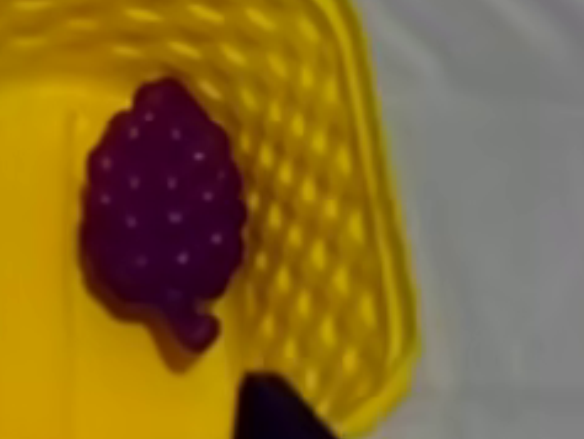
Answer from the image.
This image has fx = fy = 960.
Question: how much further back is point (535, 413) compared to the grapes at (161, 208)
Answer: About 63 mm

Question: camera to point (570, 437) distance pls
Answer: About 402 mm

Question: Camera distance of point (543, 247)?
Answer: About 450 mm

